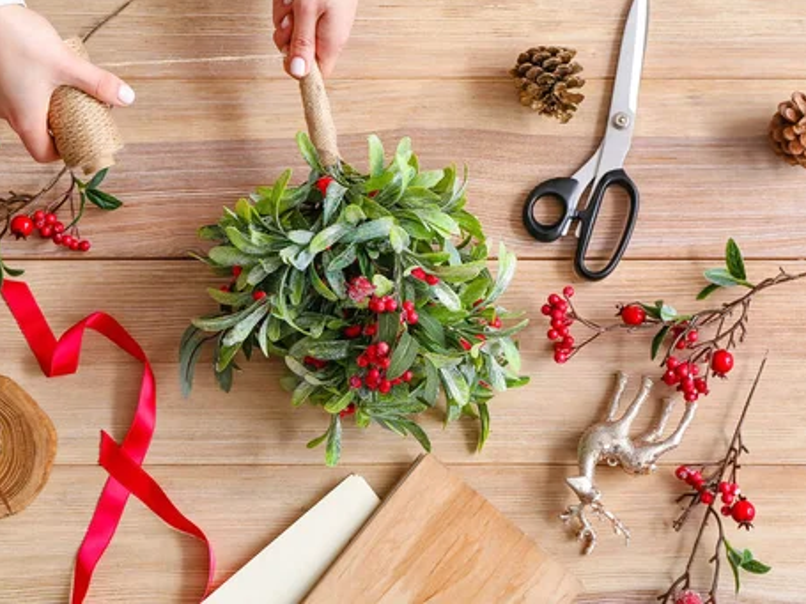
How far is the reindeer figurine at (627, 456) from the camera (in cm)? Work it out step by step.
Edge pixels: (673, 393), (585, 554)
Actual span ≈ 19.9 cm
Span in the image = √((673 − 585)² + (554 − 393)²) = 183 px
Focal length ≈ 1020 px
Distance = focal length × actual span ÷ span in the image = 1020 × 19.9 ÷ 183 = 110.9 cm
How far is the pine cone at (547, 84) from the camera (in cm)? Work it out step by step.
Edge pixels: (559, 45), (559, 122)
Actual span ≈ 8.4 cm
Span in the image = 122 − 45 = 77 px
Distance = focal length × actual span ÷ span in the image = 1020 × 8.4 ÷ 77 = 111.3 cm
